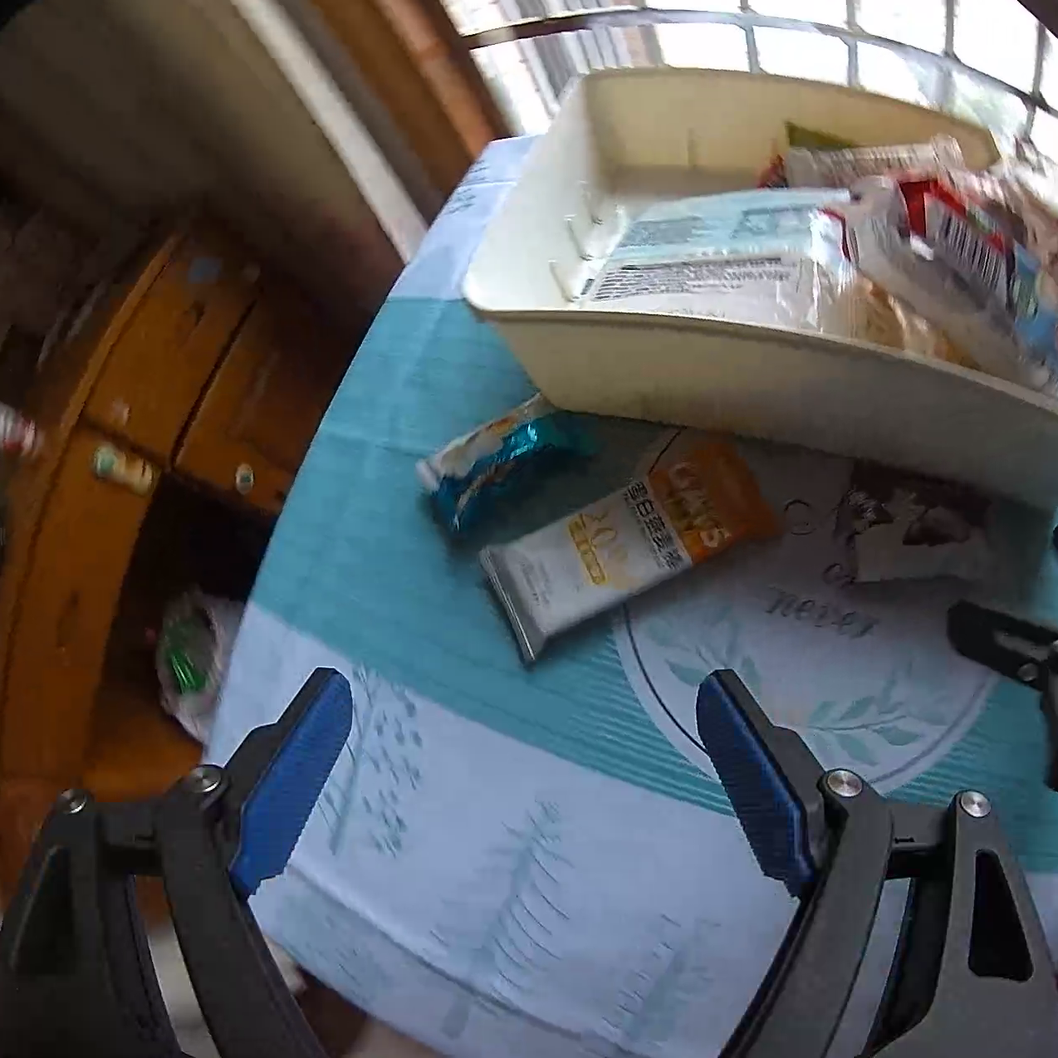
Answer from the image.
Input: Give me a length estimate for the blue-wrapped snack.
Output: 7.9 cm
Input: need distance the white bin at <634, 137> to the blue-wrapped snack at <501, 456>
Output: 25.8 cm
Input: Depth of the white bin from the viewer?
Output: 26.6 cm
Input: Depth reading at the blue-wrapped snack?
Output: 23.9 cm
